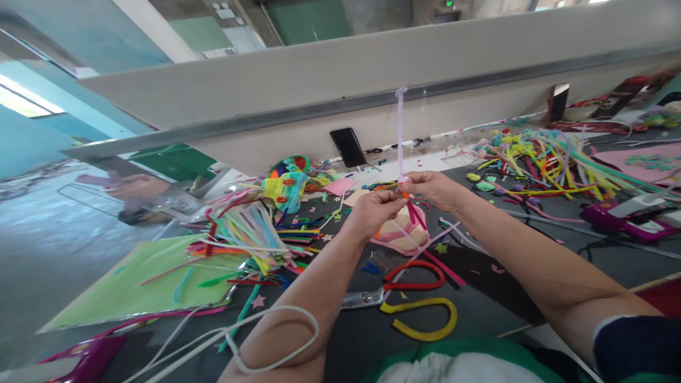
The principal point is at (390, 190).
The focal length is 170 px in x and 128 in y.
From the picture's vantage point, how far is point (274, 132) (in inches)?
19.22

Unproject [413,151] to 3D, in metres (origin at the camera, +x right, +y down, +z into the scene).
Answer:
(0.092, -0.205, 0.669)

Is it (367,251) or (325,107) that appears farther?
(325,107)

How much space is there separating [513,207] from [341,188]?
0.473 meters

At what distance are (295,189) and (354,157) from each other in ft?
0.767

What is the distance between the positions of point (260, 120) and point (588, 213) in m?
0.809

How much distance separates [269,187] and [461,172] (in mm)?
598

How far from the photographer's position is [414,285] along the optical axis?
0.290 meters

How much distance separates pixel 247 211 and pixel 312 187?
19.8 centimetres

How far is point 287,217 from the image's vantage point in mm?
474

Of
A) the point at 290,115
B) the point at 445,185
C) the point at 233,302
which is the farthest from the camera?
the point at 290,115

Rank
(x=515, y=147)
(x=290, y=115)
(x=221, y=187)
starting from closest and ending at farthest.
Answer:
(x=290, y=115)
(x=515, y=147)
(x=221, y=187)

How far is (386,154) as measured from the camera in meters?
0.684

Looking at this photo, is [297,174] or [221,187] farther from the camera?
[221,187]

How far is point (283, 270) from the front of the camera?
342mm

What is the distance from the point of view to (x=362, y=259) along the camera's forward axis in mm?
345

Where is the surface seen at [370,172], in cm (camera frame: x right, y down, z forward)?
(-7.1, -8.5, 59.7)

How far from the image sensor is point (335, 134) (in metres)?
0.543

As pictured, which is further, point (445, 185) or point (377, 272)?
point (377, 272)

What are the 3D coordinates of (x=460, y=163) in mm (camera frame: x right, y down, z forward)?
(234, -123, 566)

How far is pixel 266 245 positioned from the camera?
342 mm

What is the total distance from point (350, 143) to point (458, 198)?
454 millimetres

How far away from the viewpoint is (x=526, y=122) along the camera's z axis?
0.721 m
